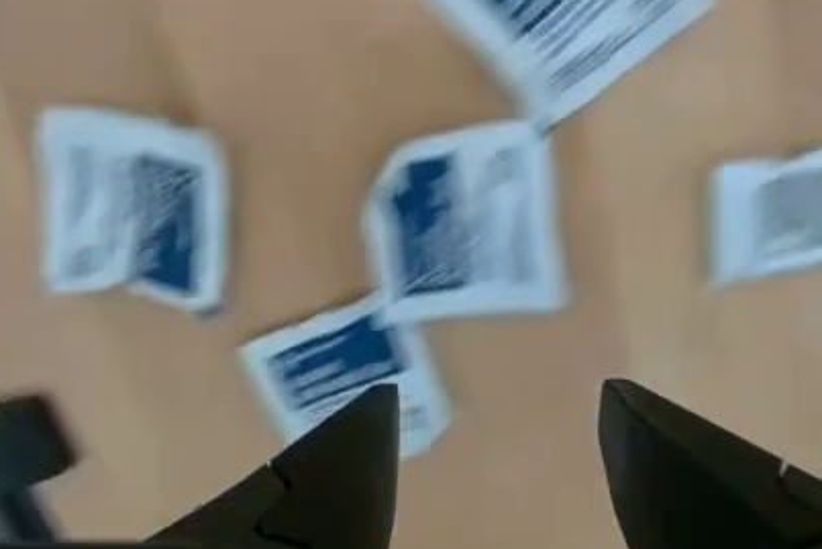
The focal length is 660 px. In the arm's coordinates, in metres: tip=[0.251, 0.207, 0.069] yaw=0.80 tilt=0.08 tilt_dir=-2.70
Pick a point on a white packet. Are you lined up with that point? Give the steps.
White packet: at (459, 217)
Spot straight below the gripper: (494, 279)
Error right in the image ≈ -0.009 m
Error up in the image ≈ 0.016 m
Image right, in the arm's axes = (cos(yaw), sin(yaw)) = (cos(0.80), sin(0.80)) = (0.697, 0.717)
Image up, in the arm's axes = (-sin(yaw), cos(yaw)) = (-0.717, 0.697)
Move = error right × image right + error up × image up = -0.009 × (0.697, 0.717) + 0.016 × (-0.717, 0.697) = (-0.018, 0.005) m
New position = tip + move = (0.251, 0.207) + (-0.018, 0.005) = (0.233, 0.212) m
Distance to move = √((-0.018)² + 0.005²) = 0.019 m
Lined up (within 0.02 m)? 0.019 < 0.02, so yes
